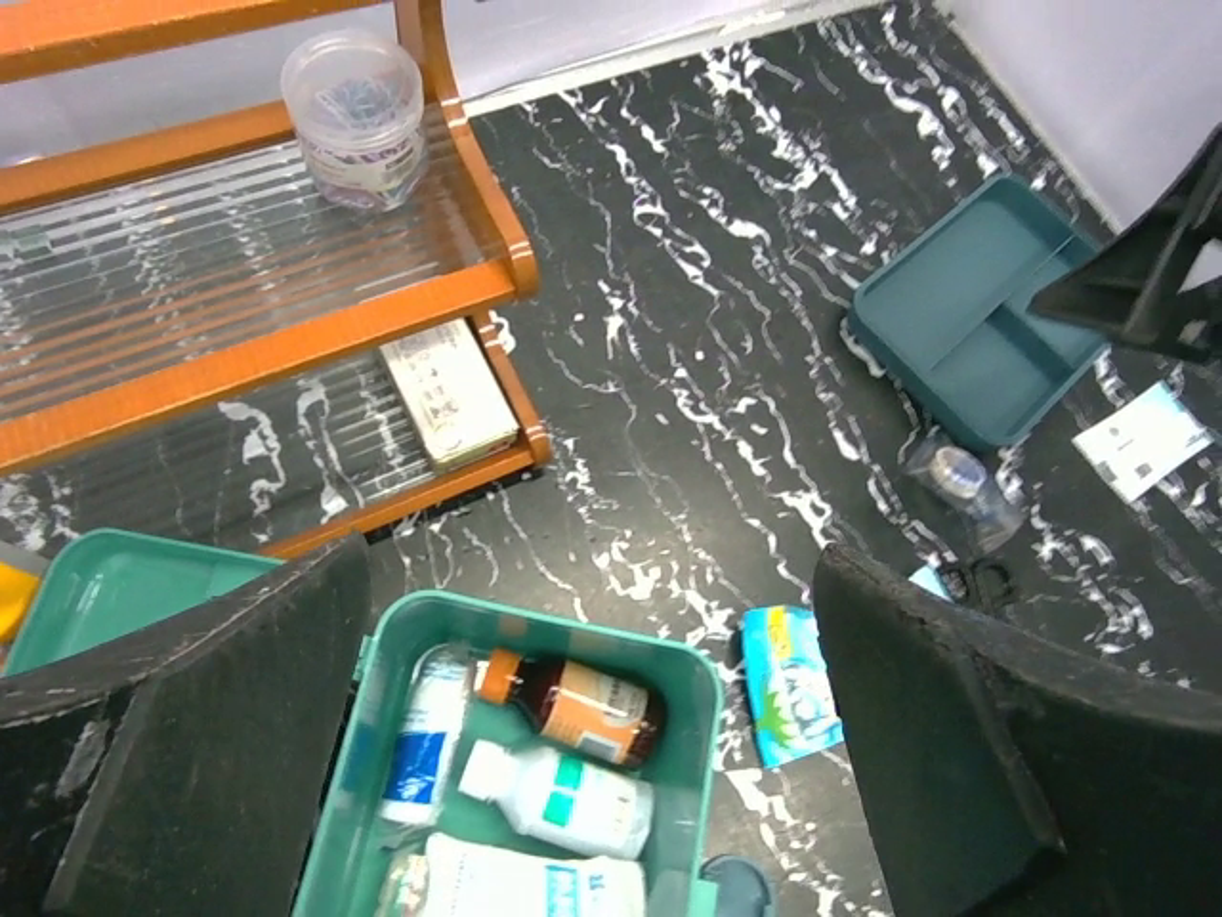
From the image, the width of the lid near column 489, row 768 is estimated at 2.5 centimeters.
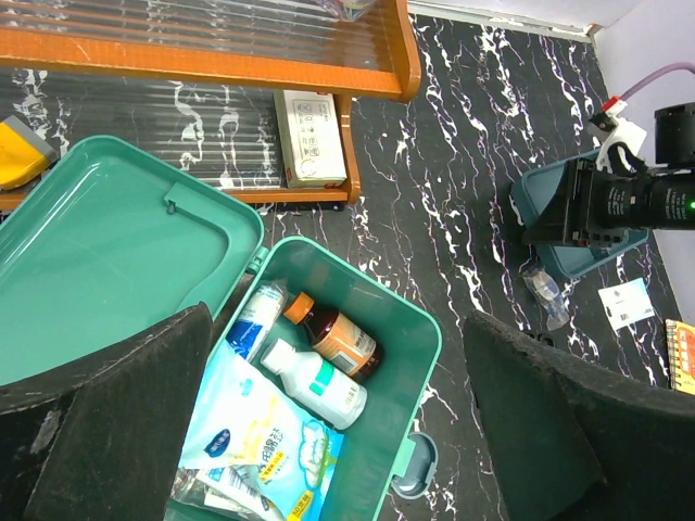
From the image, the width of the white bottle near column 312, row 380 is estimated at 4.2 centimeters.
